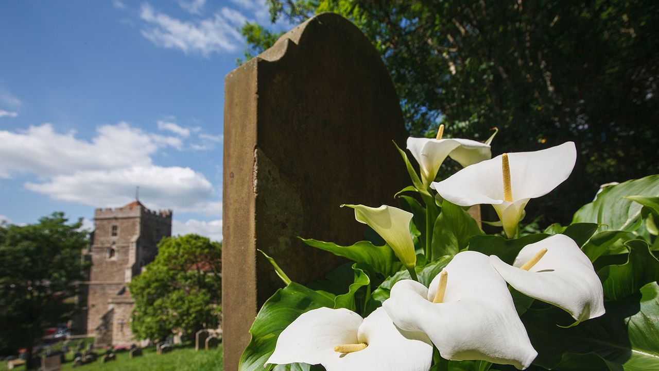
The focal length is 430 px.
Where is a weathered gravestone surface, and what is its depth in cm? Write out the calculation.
Pixel: (301, 161)
Opposite edges: (230, 370), (348, 21)
Apparent size = √((348 − 230)² + (370 − 21)²) = 368 px
Real size ≈ 90.0 cm
Distance = focal length × real size ÷ apparent size = 430 × 90.0 ÷ 368 = 105.2 cm
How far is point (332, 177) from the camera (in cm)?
110.3
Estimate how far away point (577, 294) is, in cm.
76.2
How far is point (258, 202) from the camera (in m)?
0.983
